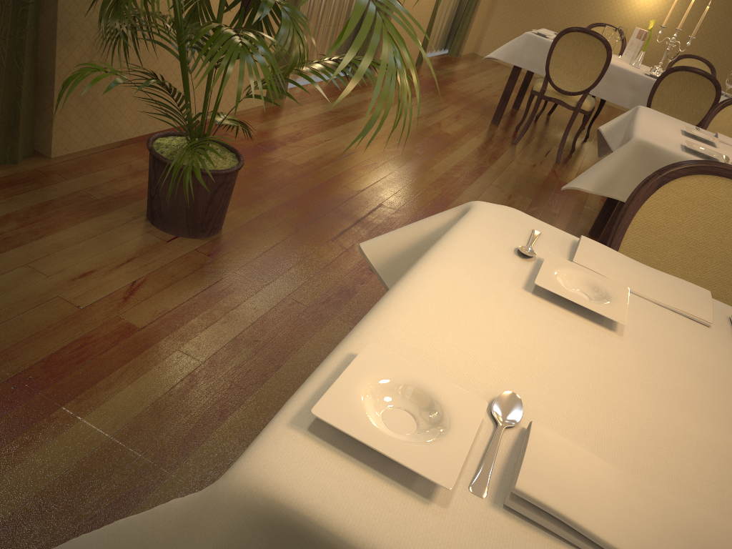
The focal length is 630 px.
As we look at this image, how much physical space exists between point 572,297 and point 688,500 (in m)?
0.39

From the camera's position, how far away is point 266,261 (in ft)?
7.85

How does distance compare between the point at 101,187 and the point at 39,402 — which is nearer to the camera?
the point at 39,402

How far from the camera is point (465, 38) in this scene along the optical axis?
794cm

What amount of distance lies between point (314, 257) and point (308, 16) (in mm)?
2533

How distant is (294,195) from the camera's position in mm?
2973

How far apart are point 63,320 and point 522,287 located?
1.34m

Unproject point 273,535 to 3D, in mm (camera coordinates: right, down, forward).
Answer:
(-85, 239, 580)

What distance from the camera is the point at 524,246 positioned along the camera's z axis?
1228 mm

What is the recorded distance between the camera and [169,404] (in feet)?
5.40

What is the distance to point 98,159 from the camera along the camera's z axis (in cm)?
270

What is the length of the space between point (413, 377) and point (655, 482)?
31 cm

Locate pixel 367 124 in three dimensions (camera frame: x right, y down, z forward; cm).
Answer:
(0, -39, 166)

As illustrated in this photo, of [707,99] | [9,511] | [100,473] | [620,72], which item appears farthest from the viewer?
[620,72]

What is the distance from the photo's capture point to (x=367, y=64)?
1.62 metres

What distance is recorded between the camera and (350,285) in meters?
2.42

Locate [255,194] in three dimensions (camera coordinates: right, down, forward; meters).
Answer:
(-0.50, -0.36, 2.86)

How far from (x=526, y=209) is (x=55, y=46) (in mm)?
2576

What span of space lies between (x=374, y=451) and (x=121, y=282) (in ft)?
5.21

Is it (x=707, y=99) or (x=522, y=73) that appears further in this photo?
(x=522, y=73)

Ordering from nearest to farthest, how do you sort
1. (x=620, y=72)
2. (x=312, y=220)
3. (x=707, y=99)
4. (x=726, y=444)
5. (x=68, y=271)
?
1. (x=726, y=444)
2. (x=68, y=271)
3. (x=312, y=220)
4. (x=707, y=99)
5. (x=620, y=72)

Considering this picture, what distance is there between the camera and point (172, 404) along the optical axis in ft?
5.41
